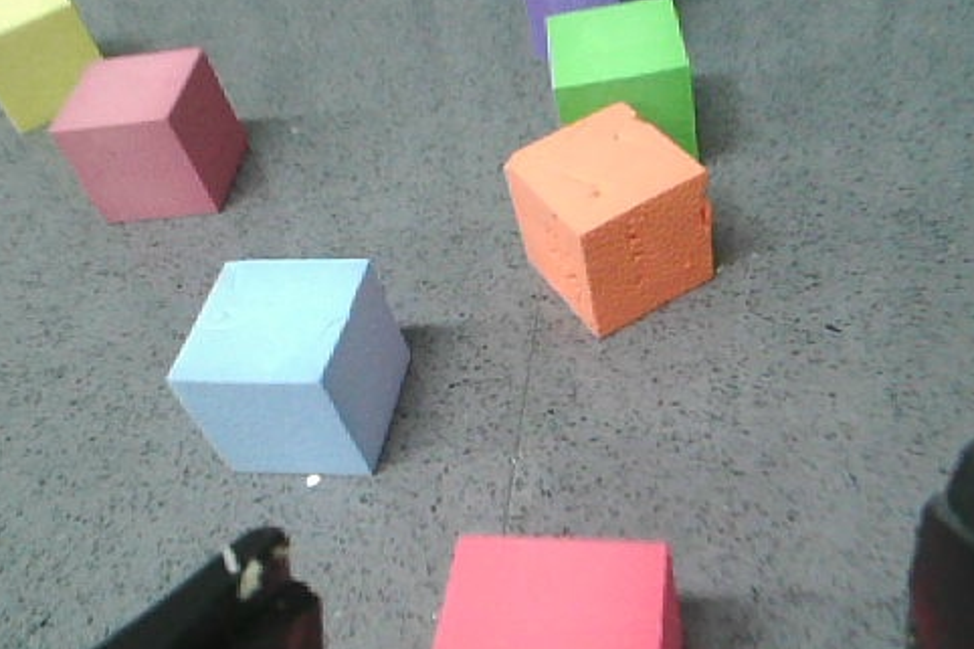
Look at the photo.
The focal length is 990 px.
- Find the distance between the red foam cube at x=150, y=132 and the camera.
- approximately 471 millimeters
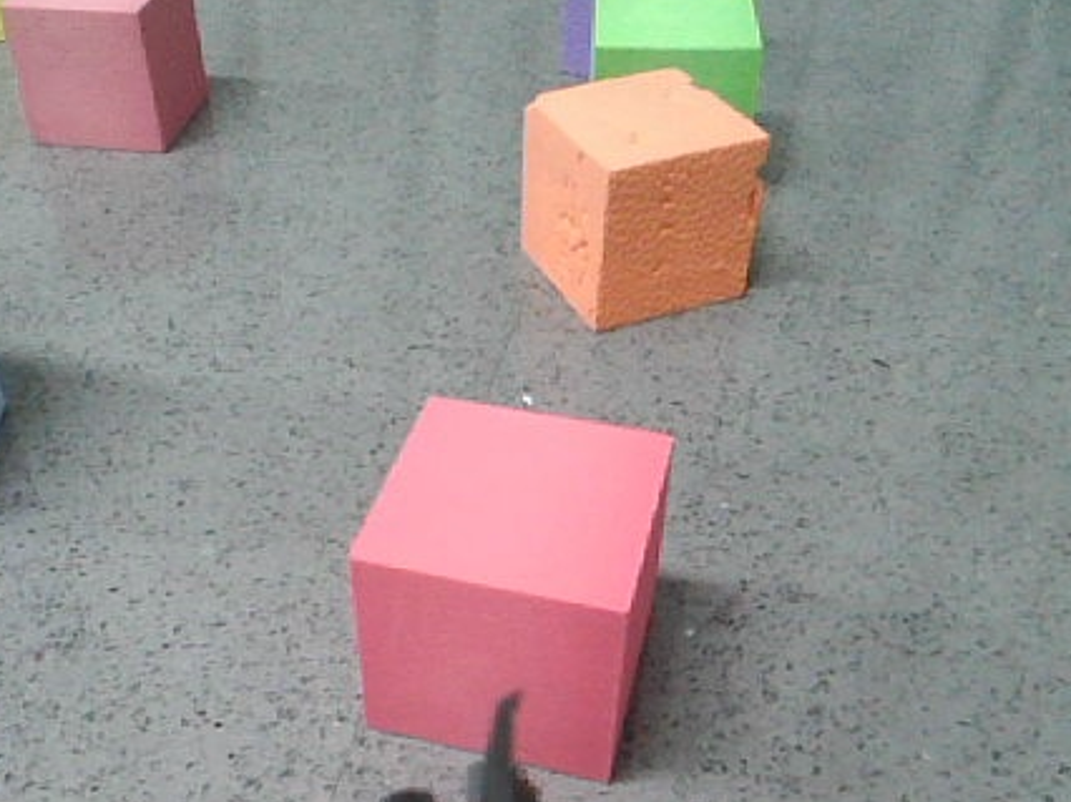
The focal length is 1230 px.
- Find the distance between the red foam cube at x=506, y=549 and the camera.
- approximately 267 millimeters
